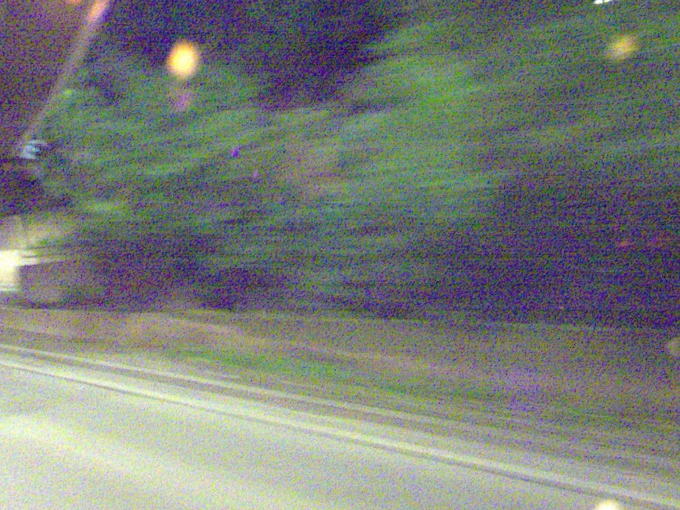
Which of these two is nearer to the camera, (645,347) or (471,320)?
(645,347)

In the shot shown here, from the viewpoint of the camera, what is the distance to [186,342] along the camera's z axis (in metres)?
9.41

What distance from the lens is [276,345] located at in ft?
27.0

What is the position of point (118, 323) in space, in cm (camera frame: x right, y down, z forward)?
(-332, 101, 1049)

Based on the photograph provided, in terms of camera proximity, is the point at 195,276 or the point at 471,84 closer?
the point at 471,84

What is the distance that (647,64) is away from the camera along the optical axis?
586 centimetres

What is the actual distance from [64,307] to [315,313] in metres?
6.29

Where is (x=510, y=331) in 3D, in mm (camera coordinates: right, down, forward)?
(1525, 666, 6302)

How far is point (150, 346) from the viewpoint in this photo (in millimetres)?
10006

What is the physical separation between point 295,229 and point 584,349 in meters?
4.42

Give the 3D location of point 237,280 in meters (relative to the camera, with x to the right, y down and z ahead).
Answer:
(-1.69, 0.42, 11.48)

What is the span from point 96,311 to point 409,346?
669 centimetres

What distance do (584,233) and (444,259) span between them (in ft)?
4.86

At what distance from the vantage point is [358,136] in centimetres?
740

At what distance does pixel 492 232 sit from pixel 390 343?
149 cm

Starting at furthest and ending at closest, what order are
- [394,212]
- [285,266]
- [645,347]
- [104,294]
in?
[104,294] > [285,266] > [394,212] > [645,347]

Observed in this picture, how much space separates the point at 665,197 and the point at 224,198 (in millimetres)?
5113

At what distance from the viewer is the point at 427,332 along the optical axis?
22.6 ft

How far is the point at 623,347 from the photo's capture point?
18.4 feet

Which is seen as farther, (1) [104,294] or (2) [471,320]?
(1) [104,294]

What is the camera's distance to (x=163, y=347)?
9.76 m

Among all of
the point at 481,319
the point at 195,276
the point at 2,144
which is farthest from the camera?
the point at 2,144

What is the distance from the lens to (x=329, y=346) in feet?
25.2
